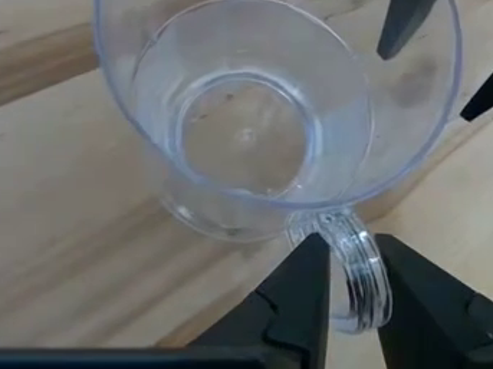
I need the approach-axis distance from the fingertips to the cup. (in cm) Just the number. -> 8.9
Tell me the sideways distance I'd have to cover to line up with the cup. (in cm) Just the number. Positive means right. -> -2.2
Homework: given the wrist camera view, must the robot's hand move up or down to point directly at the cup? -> up
